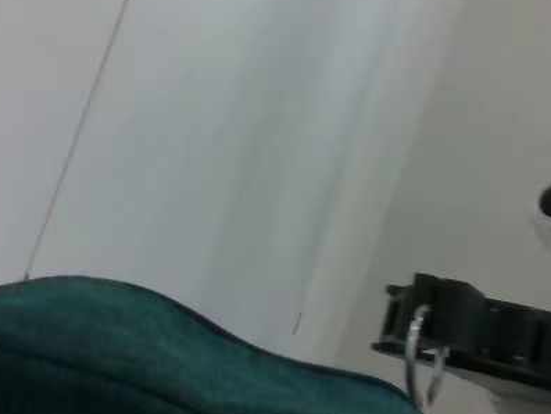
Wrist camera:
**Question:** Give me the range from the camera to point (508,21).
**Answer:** The depth is 143.6cm.

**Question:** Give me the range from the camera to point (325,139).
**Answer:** The depth is 103.2cm.

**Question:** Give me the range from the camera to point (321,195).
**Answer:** The depth is 108.8cm.

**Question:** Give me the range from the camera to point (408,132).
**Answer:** The depth is 138.0cm.

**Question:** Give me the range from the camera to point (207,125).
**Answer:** The depth is 75.0cm.

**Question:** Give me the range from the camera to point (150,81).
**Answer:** The depth is 64.4cm.

